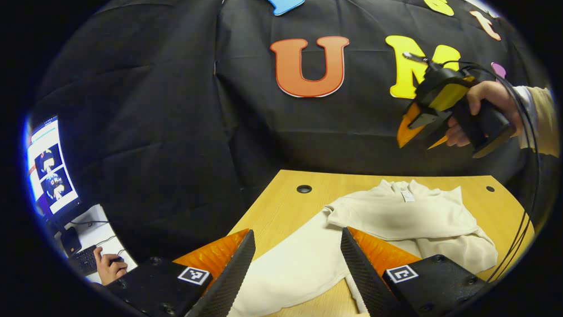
Along the viewing direction, how far away is the surface at <329, 130> in meters? A rough figure will do. Digits only.

0.64

Tell me the distance from the viewpoint to the surface at <261, 274>. (in meters) A rough figure will do. Digits only.

0.28

If I'm looking through this camera, how far away is the surface at <353, 83> in meters? A rough figure will do. Digits only.

0.55

